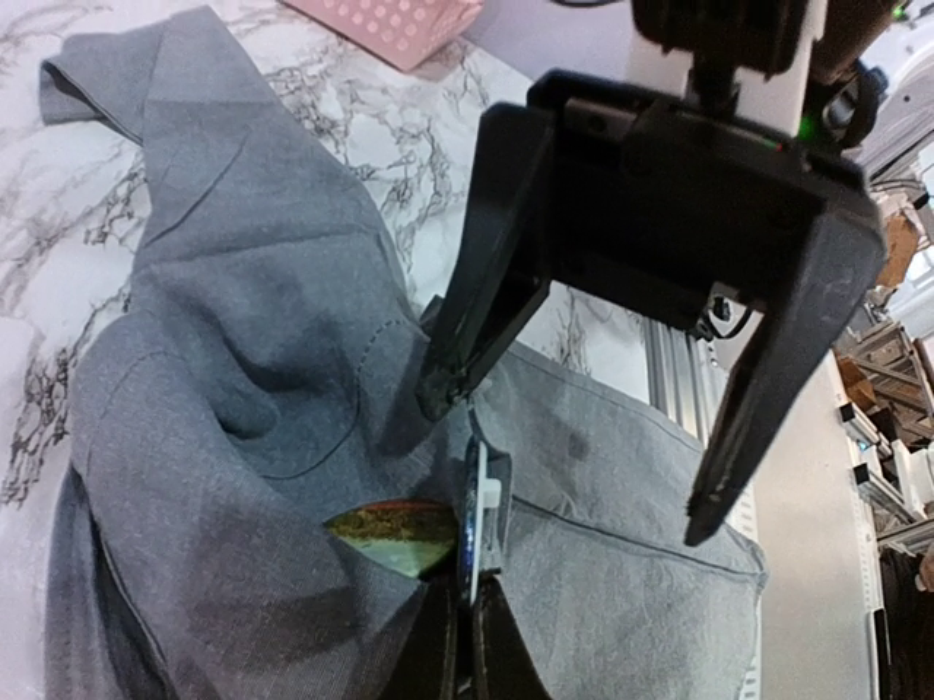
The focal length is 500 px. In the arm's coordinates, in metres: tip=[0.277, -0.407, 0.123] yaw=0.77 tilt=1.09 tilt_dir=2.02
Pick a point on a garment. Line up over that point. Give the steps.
Garment: at (244, 407)
Going straight down, the gripper lands at: (324, 603)
Gap right in the image: about -0.044 m
Gap up in the image: about 0.067 m
Image right, in the arm's axes = (cos(yaw), sin(yaw)) = (cos(0.77), sin(0.77)) = (0.718, 0.696)
Image up, in the arm's axes = (-sin(yaw), cos(yaw)) = (-0.696, 0.718)
Move = gap right * image right + gap up * image up = -0.044 * (0.718, 0.696) + 0.067 * (-0.696, 0.718) = (-0.078, 0.017) m
New position = tip + move = (0.277, -0.407) + (-0.078, 0.017) = (0.199, -0.390) m
Distance to move = sqrt((-0.078)^2 + 0.017^2) = 0.080 m
Lined up before the move (within 0.02 m)? 0.080 >= 0.02, so no
